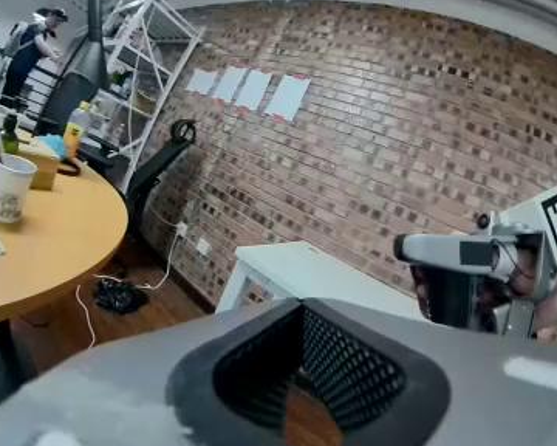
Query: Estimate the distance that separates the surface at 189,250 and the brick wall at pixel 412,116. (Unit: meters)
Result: 1.66
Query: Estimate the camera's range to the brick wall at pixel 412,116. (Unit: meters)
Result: 1.03
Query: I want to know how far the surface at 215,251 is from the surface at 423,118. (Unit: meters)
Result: 1.48
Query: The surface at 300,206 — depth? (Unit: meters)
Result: 1.30
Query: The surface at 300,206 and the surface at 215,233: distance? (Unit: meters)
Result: 0.62
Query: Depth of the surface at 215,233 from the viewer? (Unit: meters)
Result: 1.56
